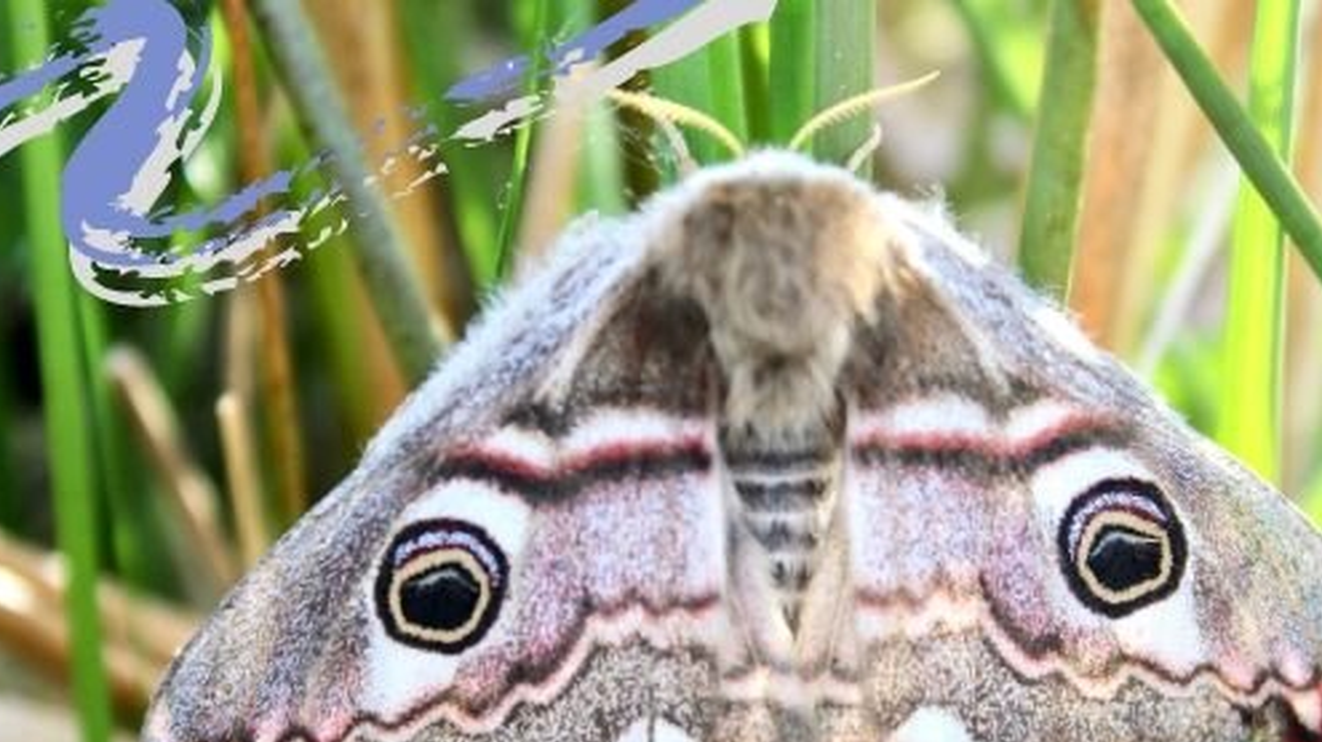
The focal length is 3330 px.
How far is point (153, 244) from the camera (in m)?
0.170
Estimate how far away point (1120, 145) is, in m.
0.185
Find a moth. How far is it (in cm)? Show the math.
Pixel: (773, 580)
Endpoints: (206, 623), (1317, 537)
Apparent size = sqrt((1317 - 206)^2 + (623 - 537)^2) = 1114 px
Physical size: about 5.5 cm
Distance = focal length * physical size / apparent size = 3330 * 5.5 / 1114 = 16.4 cm
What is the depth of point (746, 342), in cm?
16.4
